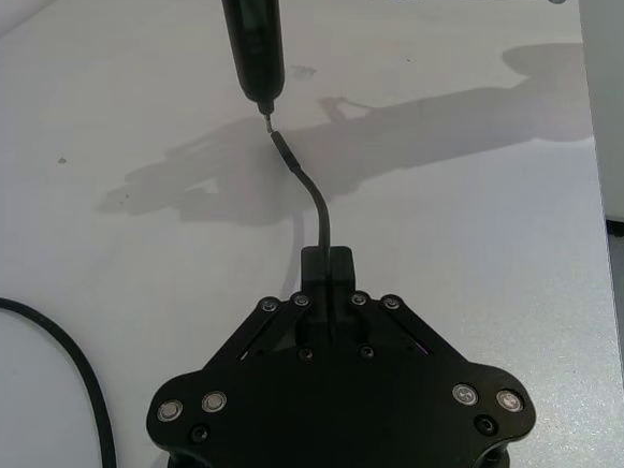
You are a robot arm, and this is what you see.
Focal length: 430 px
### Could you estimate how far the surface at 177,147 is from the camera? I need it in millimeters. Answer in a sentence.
The camera sees the surface at 177,147 at a depth of 283 millimeters.

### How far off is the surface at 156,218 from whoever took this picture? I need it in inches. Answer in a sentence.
Seen from the camera, the surface at 156,218 lies at a depth of 9.7 inches.

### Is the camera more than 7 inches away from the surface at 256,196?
Yes.

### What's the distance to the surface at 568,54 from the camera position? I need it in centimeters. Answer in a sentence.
Along the camera's viewing axis, the surface at 568,54 is 32.7 centimeters out.

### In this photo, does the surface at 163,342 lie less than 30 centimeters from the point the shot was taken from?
Yes.

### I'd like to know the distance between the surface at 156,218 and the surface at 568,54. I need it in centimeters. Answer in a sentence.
The surface at 156,218 and the surface at 568,54 sit about 33.0 centimeters from each other.

